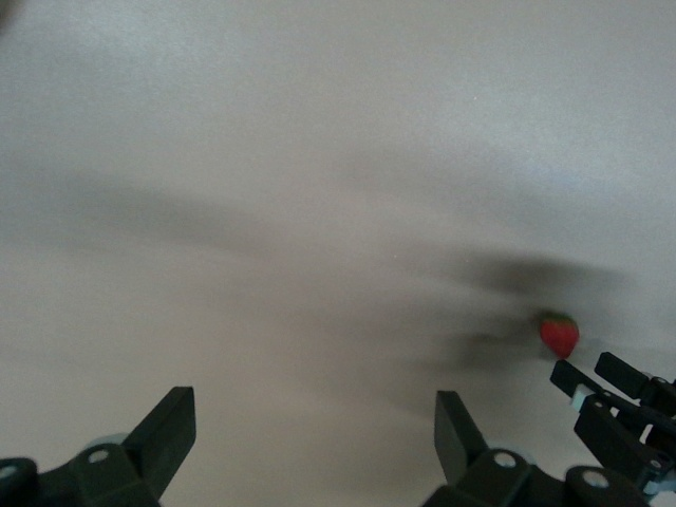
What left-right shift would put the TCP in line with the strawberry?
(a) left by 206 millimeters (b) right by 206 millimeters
(b) right by 206 millimeters

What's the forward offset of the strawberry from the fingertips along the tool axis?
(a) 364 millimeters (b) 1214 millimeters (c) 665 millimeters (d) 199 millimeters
(d) 199 millimeters

